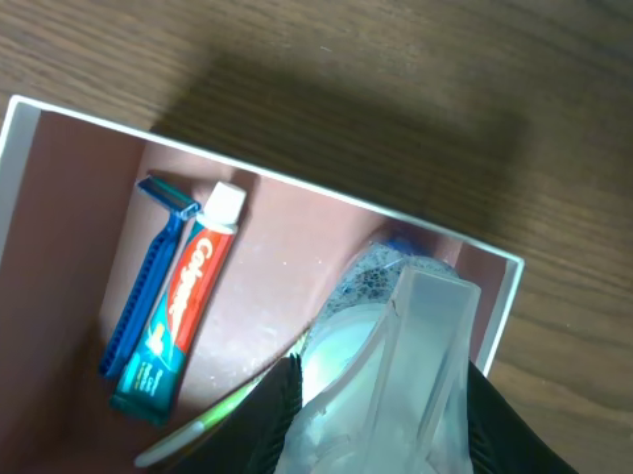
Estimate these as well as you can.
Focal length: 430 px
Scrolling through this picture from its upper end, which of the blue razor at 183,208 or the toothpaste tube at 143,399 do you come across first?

the blue razor

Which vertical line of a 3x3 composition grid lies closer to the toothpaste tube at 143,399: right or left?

left

